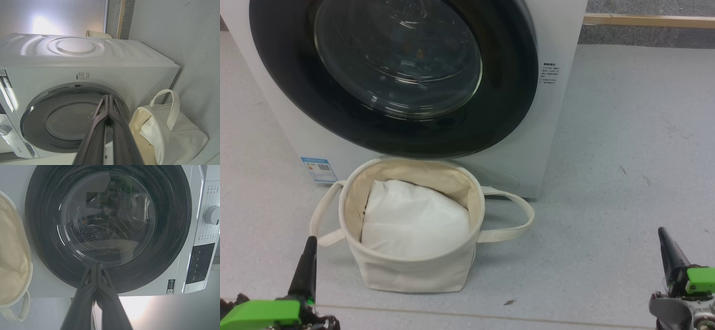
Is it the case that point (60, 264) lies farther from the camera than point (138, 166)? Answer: yes
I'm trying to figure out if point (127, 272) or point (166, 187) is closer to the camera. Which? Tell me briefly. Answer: Going with point (166, 187).
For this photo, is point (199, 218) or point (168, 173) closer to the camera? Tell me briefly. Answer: Point (168, 173) is in front.
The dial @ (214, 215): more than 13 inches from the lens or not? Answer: yes
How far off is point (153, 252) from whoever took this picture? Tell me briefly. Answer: Approximately 17.8 inches.
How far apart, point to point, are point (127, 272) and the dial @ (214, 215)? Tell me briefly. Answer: About 11.9 inches.
